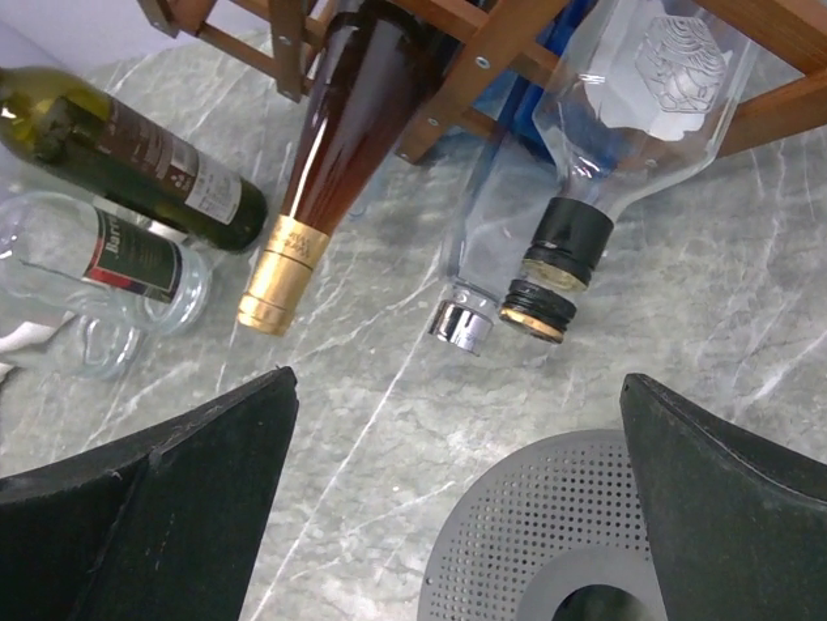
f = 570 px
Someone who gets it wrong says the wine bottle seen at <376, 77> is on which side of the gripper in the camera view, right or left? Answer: right
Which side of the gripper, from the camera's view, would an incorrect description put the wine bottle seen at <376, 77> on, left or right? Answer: right
